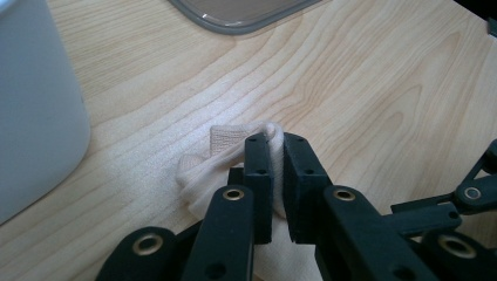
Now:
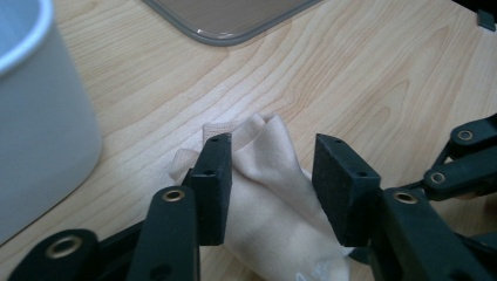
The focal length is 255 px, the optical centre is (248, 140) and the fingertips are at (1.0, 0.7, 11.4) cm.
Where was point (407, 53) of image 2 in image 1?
[419, 56]
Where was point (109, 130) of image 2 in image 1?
[100, 119]
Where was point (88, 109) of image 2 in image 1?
[77, 94]
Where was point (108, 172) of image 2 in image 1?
[96, 168]
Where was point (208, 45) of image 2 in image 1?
[213, 32]
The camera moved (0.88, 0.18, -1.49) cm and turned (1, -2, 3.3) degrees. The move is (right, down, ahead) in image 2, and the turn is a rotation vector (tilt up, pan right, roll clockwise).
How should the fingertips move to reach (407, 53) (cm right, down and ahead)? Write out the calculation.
In image 1: (419, 56)
Lens distortion: small
With the camera's turn undone = (419, 56) rotated by (-1, 2, -3.3) degrees = (426, 49)
Disparity in x = 426 - 407 = 19 px
Pixels from centre = 426 - 248 = 178 px
Depth = (focal length * move right - pixels from centre * move ahead) / disparity = (255 * 0.88 - 178 * (-1.49)) / 19 = (224.4 - (-265.22)) / 19 = 489.62 / 19 = 25.8 cm
Right of the camera ~ 16.2 cm
Down from the camera ~ -8.9 cm
From the fingertips = (right, down, depth) - fingertips = (16.2, -8.9, 25.8) - (1.0, 0.7, 11.4) = (15.2, -9.6, 14.4) cm
Between the fingers? no
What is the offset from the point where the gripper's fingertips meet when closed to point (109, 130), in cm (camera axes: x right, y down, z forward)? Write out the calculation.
In image 1: (100, 119)
Lens distortion: small
With the camera's turn undone = (100, 119) rotated by (-1, 2, -3.3) degrees = (111, 132)
Disparity in x = 111 - 109 = 2 px, too small to triangulate
Estimated depth ~ 14.4 cm
Right of the camera = (x - centre x) * depth / focal length = (109 - 248) * 14.4 / 255 = -7.8 cm
Down from the camera = (y - centre y) * depth / focal length = (130 - 140) * 14.4 / 255 = -0.6 cm
From the fingertips = (right, down, depth) - fingertips = (-7.8, -0.6, 14.4) - (1.0, 0.7, 11.4) = (-8.8, -1.3, 3.0) cm
Between the fingers? no
